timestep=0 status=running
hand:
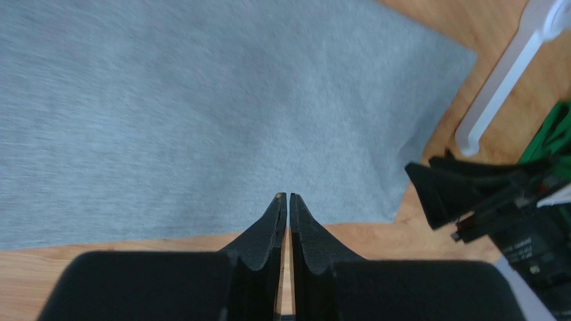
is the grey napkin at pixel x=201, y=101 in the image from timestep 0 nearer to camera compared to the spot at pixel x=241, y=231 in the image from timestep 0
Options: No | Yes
Yes
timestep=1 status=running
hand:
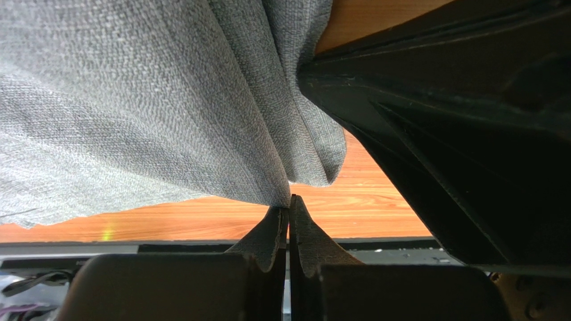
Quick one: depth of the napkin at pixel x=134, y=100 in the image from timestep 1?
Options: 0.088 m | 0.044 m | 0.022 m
0.088 m
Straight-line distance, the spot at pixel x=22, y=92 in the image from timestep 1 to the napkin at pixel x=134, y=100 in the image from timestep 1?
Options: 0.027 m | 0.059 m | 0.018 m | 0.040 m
0.059 m
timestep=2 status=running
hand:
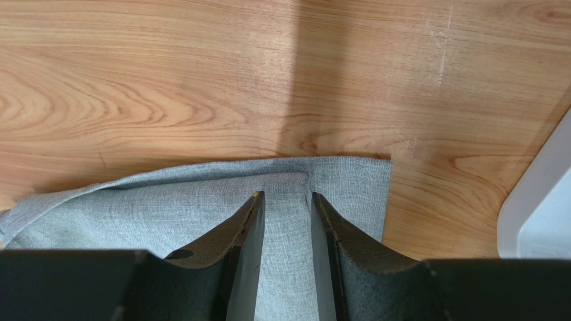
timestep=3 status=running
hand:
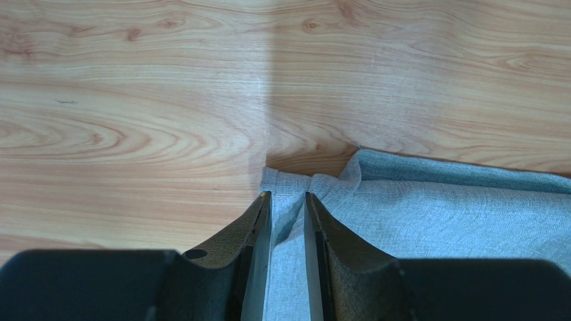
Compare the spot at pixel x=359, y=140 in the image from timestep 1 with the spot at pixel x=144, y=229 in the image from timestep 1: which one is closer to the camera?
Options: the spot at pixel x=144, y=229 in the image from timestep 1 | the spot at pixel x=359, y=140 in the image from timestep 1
the spot at pixel x=359, y=140 in the image from timestep 1
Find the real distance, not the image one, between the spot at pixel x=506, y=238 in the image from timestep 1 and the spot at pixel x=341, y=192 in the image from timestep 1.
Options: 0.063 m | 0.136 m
0.136 m
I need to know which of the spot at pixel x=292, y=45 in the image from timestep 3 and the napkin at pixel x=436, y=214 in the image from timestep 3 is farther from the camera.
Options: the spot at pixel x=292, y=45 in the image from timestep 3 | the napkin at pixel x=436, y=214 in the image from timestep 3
the napkin at pixel x=436, y=214 in the image from timestep 3
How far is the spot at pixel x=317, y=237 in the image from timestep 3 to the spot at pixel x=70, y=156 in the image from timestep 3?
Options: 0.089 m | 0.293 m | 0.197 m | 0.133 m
0.197 m
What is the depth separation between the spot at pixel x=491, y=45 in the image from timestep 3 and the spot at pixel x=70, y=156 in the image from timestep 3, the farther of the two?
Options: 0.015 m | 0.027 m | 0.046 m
0.046 m
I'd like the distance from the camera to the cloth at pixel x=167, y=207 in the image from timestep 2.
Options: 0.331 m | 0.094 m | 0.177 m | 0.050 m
0.177 m
